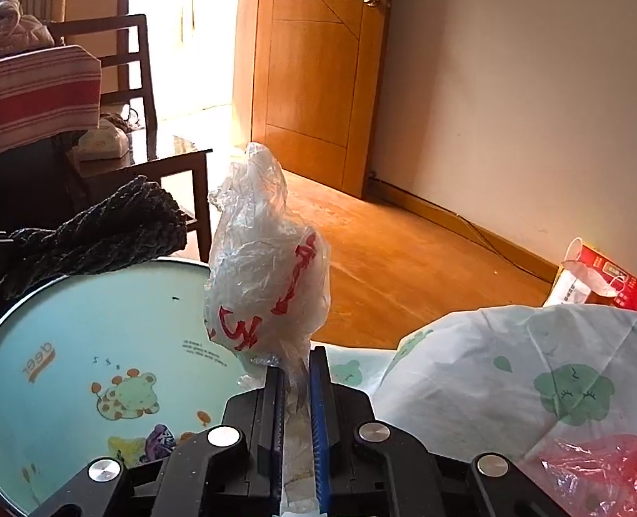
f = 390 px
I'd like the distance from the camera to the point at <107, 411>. I'd say 320 mm.
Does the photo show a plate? no
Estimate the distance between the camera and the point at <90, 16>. Depth: 1177 mm.
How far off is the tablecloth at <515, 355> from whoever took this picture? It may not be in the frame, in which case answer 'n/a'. 220 mm, roughly.
